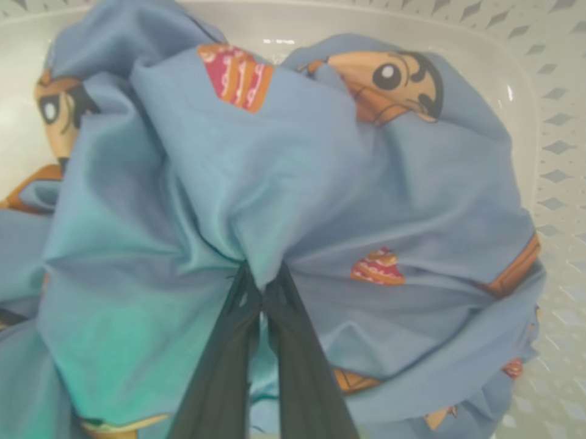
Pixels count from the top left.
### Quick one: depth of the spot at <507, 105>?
Estimated at 11.9 cm.

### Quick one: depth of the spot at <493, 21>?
Estimated at 9.6 cm.

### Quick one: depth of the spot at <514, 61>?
Estimated at 10.8 cm.

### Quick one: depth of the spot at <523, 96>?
Estimated at 11.5 cm.

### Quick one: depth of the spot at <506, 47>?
Estimated at 10.4 cm.

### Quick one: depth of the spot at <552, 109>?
Estimated at 11.3 cm.

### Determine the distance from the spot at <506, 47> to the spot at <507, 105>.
Around 2.3 cm, point to point.

